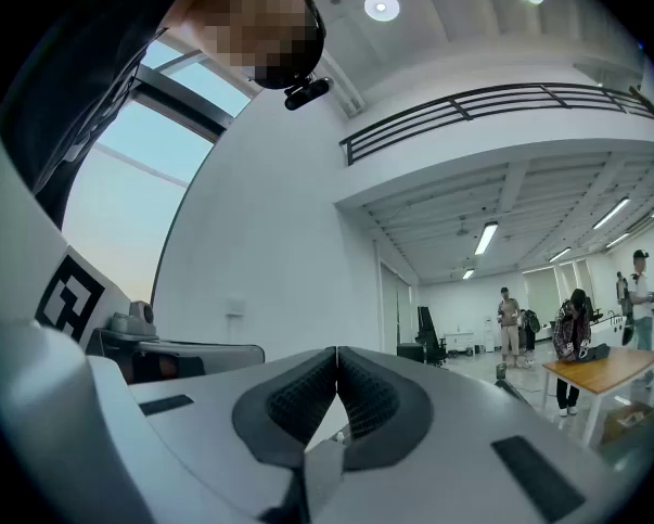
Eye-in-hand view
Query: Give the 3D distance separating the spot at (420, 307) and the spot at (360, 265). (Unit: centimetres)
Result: 402.7 cm
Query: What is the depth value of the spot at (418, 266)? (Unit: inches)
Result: 166.3 in
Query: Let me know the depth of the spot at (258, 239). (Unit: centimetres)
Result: 94.3 cm
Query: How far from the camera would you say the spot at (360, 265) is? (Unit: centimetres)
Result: 197.2 cm
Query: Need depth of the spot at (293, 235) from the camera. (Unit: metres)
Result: 1.172 m
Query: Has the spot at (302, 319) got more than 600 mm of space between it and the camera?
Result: yes
